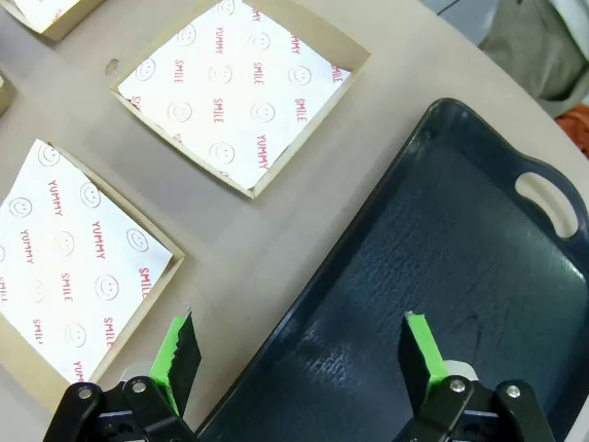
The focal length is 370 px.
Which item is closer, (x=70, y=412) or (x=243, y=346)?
(x=70, y=412)

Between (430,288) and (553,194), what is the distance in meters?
0.164

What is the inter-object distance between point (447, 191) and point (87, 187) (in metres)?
0.262

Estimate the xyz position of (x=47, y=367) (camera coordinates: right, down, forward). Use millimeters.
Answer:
(-177, 105, 213)

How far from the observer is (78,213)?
0.232 m

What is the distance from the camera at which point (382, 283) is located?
253 millimetres

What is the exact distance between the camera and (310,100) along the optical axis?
26.9 cm

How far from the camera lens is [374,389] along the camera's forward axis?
23.9 centimetres

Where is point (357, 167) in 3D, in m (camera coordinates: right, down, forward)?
(0.046, -0.040, 0.269)

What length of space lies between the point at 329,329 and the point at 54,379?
20.2 centimetres

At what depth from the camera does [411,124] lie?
0.926ft

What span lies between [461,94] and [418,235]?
14.0 centimetres

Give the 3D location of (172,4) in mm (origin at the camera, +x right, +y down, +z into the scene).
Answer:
(-105, -186, 271)

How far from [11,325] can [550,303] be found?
1.455 feet

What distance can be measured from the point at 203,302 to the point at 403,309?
13.9cm

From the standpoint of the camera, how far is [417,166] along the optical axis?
0.896 ft

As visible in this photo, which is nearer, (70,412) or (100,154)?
(70,412)

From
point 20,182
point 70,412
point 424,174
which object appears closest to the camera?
point 70,412

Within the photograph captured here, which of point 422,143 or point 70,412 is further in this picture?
point 422,143

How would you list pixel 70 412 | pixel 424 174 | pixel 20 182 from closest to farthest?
pixel 70 412
pixel 20 182
pixel 424 174

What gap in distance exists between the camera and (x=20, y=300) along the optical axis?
0.713 ft

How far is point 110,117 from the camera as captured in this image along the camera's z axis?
249 millimetres

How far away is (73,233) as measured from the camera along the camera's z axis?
23.1 cm
